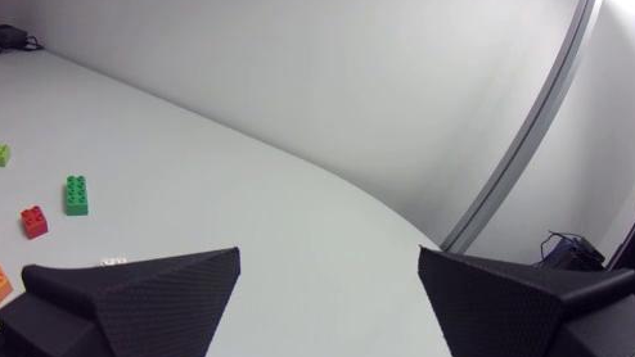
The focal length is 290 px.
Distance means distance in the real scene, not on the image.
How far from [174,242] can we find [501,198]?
2.332 ft

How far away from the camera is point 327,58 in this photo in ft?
2.40

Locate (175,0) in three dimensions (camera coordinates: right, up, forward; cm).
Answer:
(-40.4, 49.4, 63.7)

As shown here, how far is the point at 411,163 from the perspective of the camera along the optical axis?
871 millimetres

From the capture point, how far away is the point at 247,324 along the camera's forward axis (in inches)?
11.86

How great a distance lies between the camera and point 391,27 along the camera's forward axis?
69.4cm

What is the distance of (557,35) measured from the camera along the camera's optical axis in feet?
2.17

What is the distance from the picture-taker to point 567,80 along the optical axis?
49.3 cm

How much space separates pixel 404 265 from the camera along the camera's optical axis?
0.57m

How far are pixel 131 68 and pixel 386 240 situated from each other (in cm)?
86.3

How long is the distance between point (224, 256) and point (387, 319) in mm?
390

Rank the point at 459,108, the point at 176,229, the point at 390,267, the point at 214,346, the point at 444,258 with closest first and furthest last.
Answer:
the point at 444,258 < the point at 214,346 < the point at 176,229 < the point at 390,267 < the point at 459,108

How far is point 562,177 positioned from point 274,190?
3.736 ft

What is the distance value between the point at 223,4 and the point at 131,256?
66.4cm

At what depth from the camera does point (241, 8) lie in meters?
0.66

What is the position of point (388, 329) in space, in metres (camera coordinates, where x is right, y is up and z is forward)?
(0.104, -0.226, 0.387)

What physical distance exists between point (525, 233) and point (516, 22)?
84.9 centimetres

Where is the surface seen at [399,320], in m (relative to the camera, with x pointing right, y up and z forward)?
(0.127, -0.226, 0.414)

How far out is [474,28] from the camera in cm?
68.4

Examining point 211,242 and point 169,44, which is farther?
point 169,44

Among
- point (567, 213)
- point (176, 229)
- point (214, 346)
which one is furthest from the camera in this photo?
point (567, 213)

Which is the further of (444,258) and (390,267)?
(390,267)

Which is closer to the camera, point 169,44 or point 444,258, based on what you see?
point 444,258
